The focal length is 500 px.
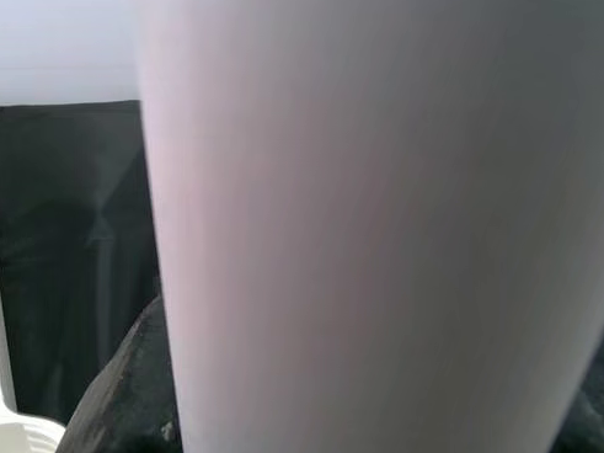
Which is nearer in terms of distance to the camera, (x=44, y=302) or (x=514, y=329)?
(x=514, y=329)

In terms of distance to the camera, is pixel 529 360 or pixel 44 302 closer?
pixel 529 360

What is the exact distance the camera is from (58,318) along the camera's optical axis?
221 mm

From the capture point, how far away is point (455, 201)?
0.04m

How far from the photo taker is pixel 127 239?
0.947 ft

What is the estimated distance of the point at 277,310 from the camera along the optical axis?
0.05 meters

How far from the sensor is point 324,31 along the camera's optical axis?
0.04 metres

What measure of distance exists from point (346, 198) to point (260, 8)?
0.02 metres

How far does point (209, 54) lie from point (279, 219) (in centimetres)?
1.6

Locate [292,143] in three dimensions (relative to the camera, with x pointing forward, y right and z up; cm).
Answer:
(4.2, -0.1, 0.7)

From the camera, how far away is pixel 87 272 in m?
0.26

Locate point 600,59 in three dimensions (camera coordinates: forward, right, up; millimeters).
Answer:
(41, 24, 13)

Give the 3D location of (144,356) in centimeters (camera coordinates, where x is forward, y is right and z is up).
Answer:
(6.4, -2.1, -1.7)

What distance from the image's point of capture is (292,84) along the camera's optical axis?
0.134ft

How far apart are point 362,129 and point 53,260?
0.27 meters

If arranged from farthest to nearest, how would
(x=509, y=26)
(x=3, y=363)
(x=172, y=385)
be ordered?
(x=3, y=363)
(x=172, y=385)
(x=509, y=26)

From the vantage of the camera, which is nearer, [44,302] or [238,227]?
[238,227]

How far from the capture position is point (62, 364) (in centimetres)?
19.6

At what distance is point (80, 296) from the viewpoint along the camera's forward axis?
0.24m

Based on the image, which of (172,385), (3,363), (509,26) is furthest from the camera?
(3,363)
